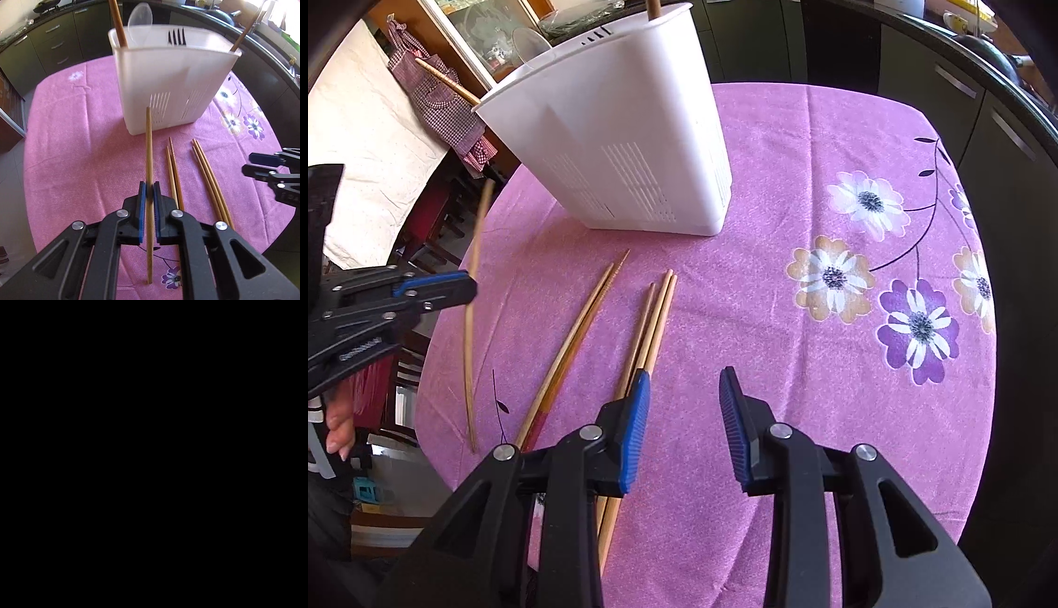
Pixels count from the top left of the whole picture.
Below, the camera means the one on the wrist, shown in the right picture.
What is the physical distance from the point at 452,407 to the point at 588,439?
0.926ft

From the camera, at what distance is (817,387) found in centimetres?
15.2

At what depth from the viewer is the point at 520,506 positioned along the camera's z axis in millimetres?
53

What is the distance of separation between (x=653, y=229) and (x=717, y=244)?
0.175 feet

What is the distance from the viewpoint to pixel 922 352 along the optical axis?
0.136 m

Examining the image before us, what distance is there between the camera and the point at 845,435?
136 mm

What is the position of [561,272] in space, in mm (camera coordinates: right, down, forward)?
(-108, -32, 244)

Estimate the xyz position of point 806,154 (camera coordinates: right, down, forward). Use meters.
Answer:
(0.115, -0.141, 0.219)

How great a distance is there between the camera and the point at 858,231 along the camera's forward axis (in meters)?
0.179

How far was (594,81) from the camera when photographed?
0.317 feet

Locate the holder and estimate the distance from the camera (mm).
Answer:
(627, 140), 133 mm

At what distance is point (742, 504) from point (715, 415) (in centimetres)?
5.9

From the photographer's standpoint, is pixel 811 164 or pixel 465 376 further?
pixel 465 376

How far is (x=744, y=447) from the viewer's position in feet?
0.240

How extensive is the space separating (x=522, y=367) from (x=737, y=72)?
69.95 inches

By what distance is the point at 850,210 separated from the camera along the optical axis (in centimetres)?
18.8

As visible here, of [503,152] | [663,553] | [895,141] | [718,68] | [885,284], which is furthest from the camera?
[718,68]

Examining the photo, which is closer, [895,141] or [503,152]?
[895,141]

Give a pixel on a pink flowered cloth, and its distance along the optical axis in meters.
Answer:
[847, 223], 0.185 meters
